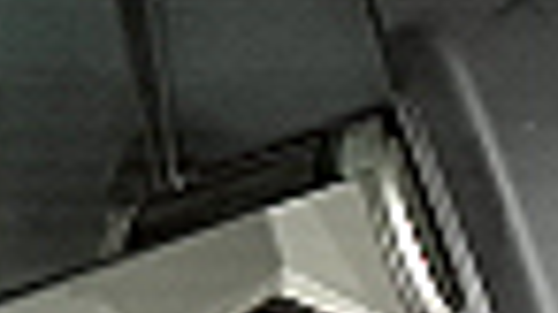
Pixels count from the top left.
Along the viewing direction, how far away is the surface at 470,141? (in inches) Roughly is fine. 16 inches
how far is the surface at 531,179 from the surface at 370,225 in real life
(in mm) 113 millimeters
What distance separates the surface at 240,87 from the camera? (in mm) 483 millimeters
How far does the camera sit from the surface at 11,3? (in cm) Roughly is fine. 58 centimeters
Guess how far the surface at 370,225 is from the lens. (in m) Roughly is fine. 0.34 meters
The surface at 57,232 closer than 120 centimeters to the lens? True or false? true
